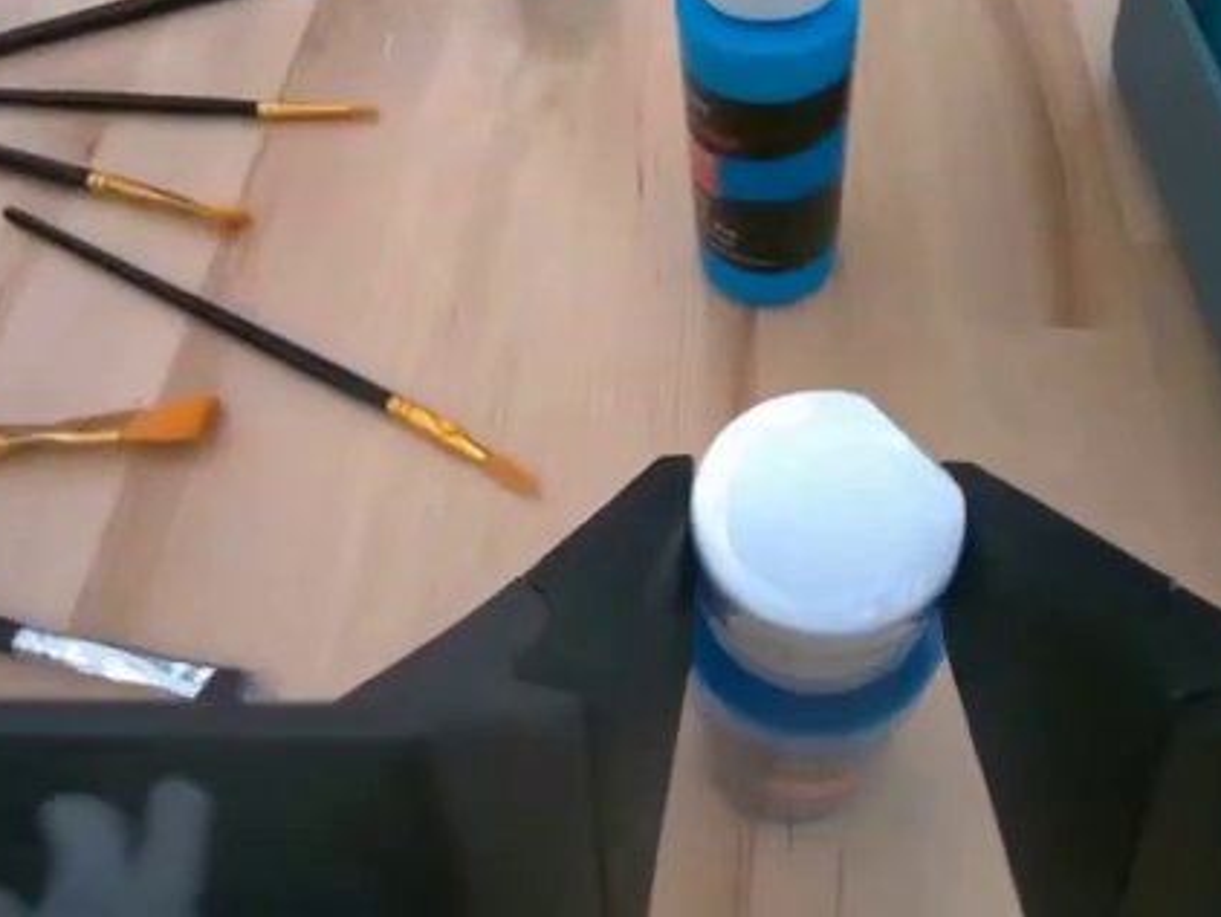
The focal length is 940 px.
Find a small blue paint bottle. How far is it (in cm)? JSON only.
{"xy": [765, 1], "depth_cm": 15.5}
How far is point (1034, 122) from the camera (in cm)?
25.4
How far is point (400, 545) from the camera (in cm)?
19.6
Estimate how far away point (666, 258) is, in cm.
23.3
